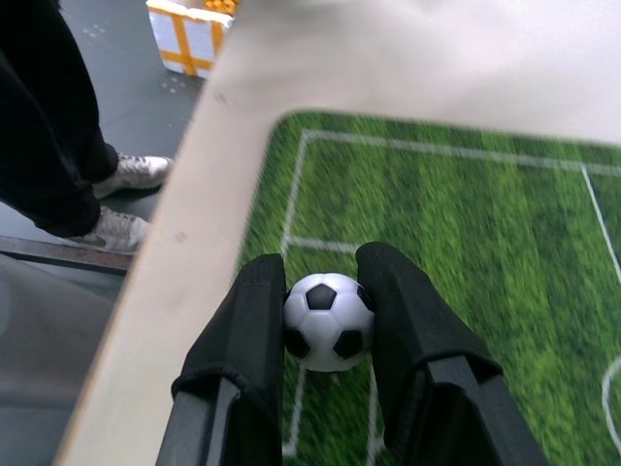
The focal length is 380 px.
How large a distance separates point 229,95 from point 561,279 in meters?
0.14

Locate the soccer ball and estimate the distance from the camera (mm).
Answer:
(329, 321), 77 mm

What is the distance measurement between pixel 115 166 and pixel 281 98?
2.414ft

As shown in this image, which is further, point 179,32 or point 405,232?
point 179,32

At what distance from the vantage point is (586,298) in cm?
11.9

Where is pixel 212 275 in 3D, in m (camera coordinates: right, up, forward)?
(-0.029, -0.013, 0.120)

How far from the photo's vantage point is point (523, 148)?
0.15m

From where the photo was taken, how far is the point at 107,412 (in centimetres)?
10.1

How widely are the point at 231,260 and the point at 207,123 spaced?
2.50 inches

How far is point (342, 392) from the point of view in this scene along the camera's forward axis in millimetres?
100

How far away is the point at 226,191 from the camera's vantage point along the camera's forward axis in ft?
0.45

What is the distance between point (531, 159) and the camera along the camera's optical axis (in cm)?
14.8

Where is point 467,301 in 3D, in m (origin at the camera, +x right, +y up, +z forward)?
(0.050, -0.021, 0.117)

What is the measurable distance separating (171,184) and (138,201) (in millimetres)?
750

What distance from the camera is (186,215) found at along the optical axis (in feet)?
0.43

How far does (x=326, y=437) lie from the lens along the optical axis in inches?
3.74

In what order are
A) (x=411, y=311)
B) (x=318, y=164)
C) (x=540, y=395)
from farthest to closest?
1. (x=318, y=164)
2. (x=540, y=395)
3. (x=411, y=311)

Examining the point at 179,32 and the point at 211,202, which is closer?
the point at 211,202
